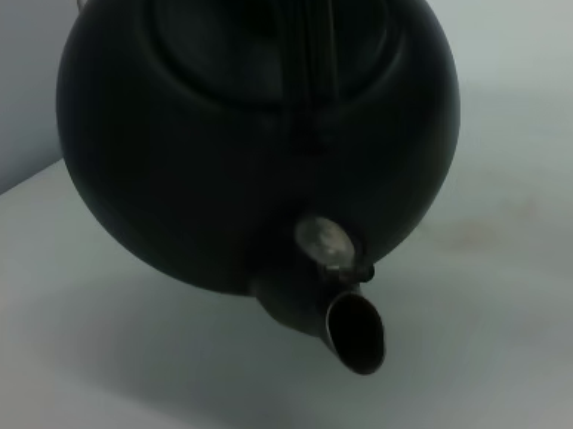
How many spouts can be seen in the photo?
There is one spout.
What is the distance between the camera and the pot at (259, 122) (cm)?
22.6 centimeters
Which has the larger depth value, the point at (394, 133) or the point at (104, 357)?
the point at (104, 357)
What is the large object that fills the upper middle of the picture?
A black kettle
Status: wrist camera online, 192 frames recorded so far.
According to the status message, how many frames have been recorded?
192 frames
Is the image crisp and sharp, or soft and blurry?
Soft and blurry
